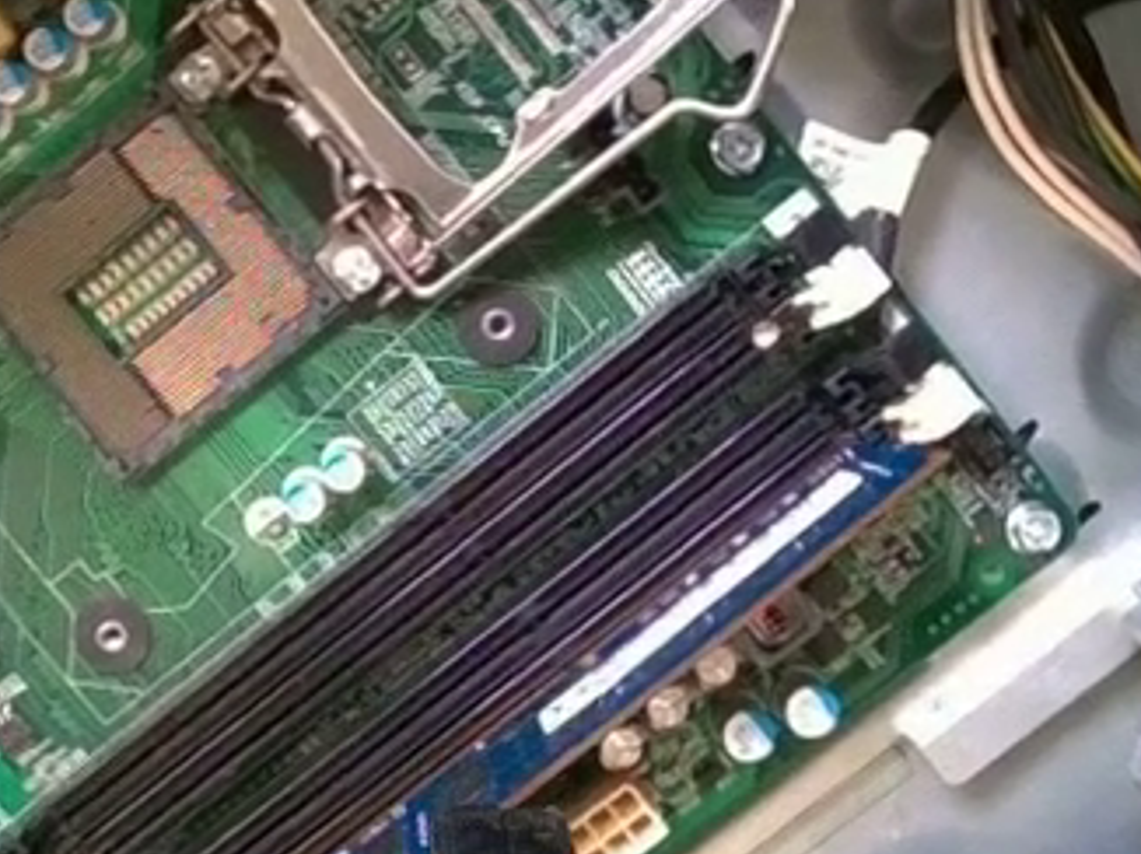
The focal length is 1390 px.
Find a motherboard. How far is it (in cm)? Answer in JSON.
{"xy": [439, 393], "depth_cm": 20.7}
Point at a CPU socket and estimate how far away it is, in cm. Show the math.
Pixel: (141, 288)
Opposite edges: (53, 175), (237, 395)
Size in pixels = √((237 − 53)² + (395 − 175)²) = 287 px
Actual size ≈ 4.2 cm
Distance from the camera = focal length × actual size ÷ size in pixels = 1390 × 4.2 ÷ 287 = 20.3 cm
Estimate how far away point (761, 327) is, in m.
0.200
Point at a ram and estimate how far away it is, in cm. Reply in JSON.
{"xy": [719, 607], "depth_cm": 18.1}
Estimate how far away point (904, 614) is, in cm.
20.9
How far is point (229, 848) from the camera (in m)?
0.207
